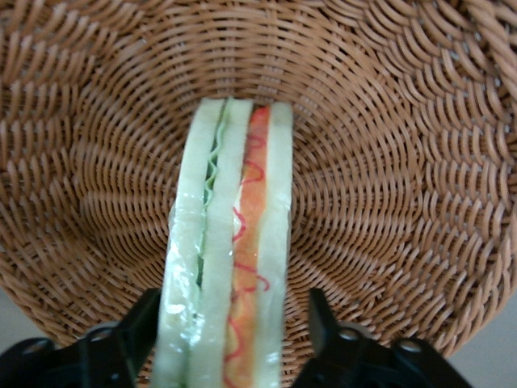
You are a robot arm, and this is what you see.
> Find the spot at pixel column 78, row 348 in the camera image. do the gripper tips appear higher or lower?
higher
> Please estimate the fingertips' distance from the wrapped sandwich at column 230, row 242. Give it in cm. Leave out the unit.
4.8
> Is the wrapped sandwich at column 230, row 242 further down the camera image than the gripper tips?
no
